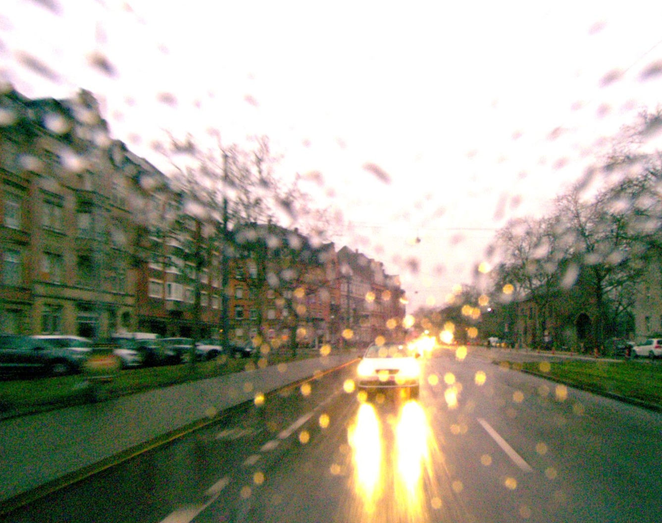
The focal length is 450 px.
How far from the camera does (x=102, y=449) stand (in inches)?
251

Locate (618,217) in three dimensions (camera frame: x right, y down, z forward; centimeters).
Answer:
(2151, -315, 3292)

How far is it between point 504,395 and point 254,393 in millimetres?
6927

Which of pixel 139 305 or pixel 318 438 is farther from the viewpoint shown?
pixel 139 305

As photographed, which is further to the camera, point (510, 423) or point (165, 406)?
point (165, 406)

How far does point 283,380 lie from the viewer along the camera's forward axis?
1597cm

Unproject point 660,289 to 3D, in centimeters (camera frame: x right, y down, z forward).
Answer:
(3753, 321, 4842)

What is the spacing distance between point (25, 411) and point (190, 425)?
2841 mm

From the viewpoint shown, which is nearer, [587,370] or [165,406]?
[165,406]

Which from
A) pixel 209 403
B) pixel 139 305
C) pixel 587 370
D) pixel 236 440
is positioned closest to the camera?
pixel 236 440

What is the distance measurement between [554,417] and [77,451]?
8.09m

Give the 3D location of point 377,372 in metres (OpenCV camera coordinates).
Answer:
(1.34, 3.12, 12.15)

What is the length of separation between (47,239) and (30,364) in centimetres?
2133

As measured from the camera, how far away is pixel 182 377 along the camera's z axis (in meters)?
15.3

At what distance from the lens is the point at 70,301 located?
33.8 metres

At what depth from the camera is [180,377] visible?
1516 centimetres

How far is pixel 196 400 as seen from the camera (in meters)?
10.9

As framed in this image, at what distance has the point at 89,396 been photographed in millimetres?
9707

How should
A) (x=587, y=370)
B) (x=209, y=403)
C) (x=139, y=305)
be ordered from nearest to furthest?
1. (x=209, y=403)
2. (x=587, y=370)
3. (x=139, y=305)

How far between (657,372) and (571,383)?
6.15 meters

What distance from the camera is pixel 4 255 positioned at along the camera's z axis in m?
29.2

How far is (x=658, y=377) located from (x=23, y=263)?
34.7 m

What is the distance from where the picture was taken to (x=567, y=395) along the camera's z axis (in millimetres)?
10907
